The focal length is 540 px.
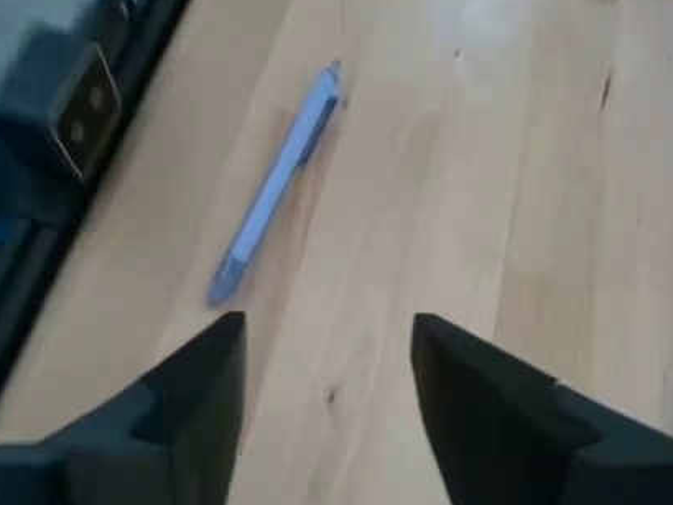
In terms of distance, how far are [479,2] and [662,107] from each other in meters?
0.120

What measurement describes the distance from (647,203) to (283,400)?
21.6 centimetres

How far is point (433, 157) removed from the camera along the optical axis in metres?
0.280

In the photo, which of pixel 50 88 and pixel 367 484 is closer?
pixel 50 88

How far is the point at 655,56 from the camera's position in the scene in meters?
0.336

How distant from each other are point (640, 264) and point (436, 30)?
0.539 feet

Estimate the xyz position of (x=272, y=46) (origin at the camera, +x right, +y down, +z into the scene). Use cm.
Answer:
(-3.5, -11.0, 28.4)

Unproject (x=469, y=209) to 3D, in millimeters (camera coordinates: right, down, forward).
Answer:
(65, -21, 273)

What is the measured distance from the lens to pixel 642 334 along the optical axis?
10.56 inches

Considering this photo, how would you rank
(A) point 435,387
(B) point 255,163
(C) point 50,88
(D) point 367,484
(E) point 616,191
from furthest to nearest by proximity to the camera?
(E) point 616,191, (B) point 255,163, (D) point 367,484, (C) point 50,88, (A) point 435,387

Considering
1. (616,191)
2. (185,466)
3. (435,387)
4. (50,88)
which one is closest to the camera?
(185,466)

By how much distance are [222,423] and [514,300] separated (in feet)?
0.660

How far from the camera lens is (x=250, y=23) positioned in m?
0.286

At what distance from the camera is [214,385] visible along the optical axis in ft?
0.251

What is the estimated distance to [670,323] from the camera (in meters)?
0.273

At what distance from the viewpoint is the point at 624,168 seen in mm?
301

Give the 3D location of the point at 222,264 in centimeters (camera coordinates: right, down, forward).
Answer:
(-5.1, 0.5, 23.3)

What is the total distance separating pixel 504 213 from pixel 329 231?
0.090 m

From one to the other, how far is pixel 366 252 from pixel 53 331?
14.2 centimetres

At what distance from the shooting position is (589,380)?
0.254 meters

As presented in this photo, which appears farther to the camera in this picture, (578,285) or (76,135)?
(578,285)

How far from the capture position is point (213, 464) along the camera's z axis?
81 mm

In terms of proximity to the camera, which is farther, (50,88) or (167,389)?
(50,88)
